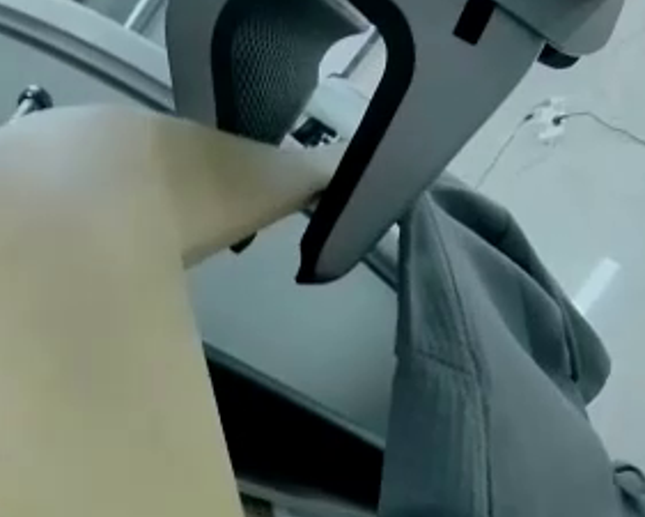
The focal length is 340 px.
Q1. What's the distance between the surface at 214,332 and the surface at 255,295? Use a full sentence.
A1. A string stretched from the surface at 214,332 to the surface at 255,295 would measure 7.4 centimetres.

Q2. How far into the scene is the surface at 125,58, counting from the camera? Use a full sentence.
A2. The camera sees the surface at 125,58 at a depth of 33.7 centimetres.

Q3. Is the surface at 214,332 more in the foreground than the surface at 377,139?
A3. no

